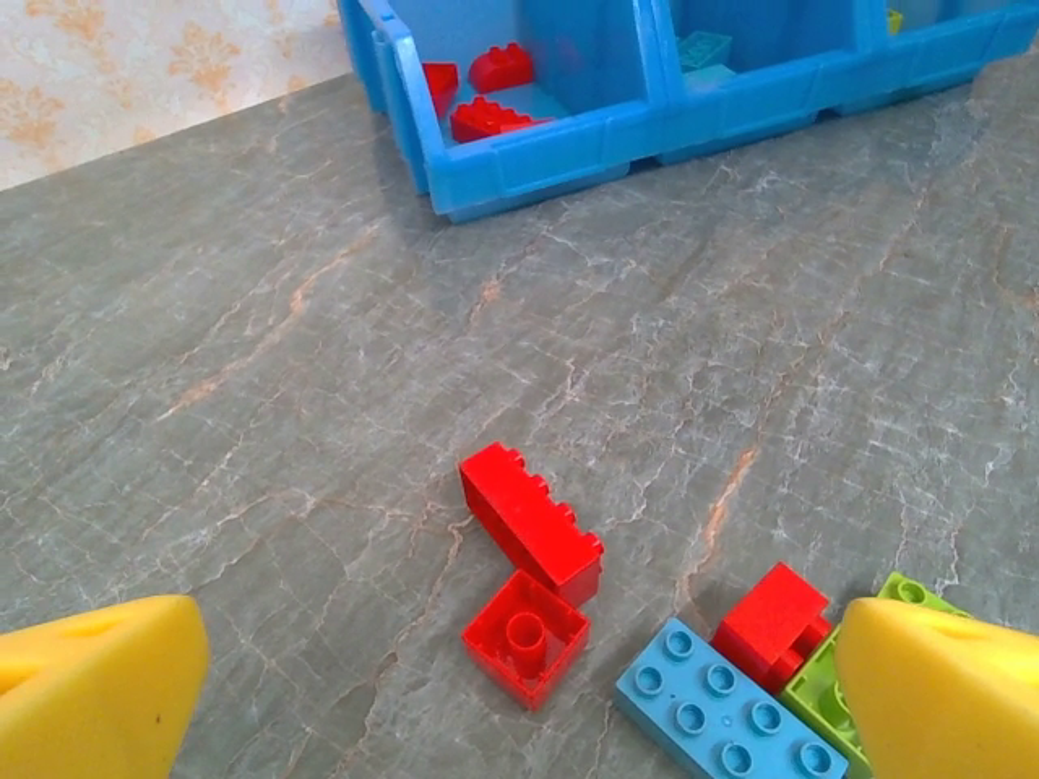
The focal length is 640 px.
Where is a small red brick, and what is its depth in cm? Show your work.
Pixel: (775, 622)
Edge pixels: (740, 667), (810, 584)
Span in the image = √((810 − 740)² + (667 − 584)²) = 109 px
Actual span ≈ 3.5 cm
Distance = focal length × actual span / span in the image = 640 × 3.5 / 109 = 20.6 cm
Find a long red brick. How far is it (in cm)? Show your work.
Pixel: (531, 520)
Edge pixels: (469, 458), (594, 591)
Span in the image = √((594 − 469)² + (591 − 458)²) = 183 px
Actual span ≈ 6.9 cm
Distance = focal length × actual span / span in the image = 640 × 6.9 / 183 = 24.1 cm
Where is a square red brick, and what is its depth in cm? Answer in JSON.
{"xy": [525, 635], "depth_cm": 21.7}
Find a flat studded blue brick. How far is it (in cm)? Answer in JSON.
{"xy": [715, 716], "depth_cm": 19.6}
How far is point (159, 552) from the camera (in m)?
0.27
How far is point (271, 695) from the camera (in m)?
0.23
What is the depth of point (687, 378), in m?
0.31
